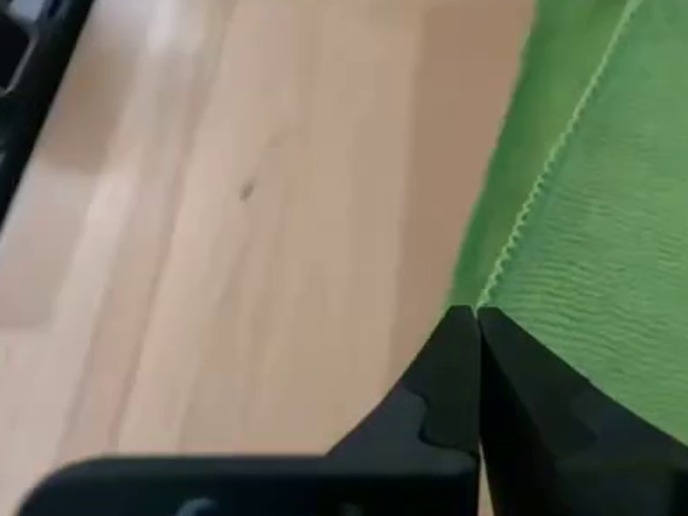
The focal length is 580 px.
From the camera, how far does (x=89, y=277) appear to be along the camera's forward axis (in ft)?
0.80

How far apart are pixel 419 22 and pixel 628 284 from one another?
13.8 cm

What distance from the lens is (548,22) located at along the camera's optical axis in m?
0.20

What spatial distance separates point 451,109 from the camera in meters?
0.21

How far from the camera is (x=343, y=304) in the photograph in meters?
0.19

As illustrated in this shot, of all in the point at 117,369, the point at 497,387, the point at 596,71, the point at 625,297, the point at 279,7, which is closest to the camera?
the point at 497,387

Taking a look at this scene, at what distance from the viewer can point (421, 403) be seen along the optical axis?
67 millimetres

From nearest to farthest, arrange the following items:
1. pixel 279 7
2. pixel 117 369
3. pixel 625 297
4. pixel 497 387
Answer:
pixel 497 387 < pixel 625 297 < pixel 117 369 < pixel 279 7

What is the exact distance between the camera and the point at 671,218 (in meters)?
0.15

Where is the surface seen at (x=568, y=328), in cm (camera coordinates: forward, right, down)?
(15.2, 6.2, 2.0)

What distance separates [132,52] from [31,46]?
5.0cm

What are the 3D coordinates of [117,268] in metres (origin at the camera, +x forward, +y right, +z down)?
(0.241, -0.087, 0.004)

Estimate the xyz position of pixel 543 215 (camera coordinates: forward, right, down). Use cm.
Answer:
(16.4, 5.9, -1.3)

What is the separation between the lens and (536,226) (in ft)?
0.54

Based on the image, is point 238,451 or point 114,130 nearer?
point 238,451

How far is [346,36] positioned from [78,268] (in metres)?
0.14

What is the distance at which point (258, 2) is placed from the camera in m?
0.27

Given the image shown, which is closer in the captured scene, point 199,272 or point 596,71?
point 596,71

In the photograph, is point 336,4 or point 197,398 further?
point 336,4

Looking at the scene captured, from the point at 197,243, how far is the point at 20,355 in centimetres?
8.3

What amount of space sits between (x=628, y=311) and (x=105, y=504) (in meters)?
0.14

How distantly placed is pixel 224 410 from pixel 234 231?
66mm

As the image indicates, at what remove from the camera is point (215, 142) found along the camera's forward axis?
0.25 metres
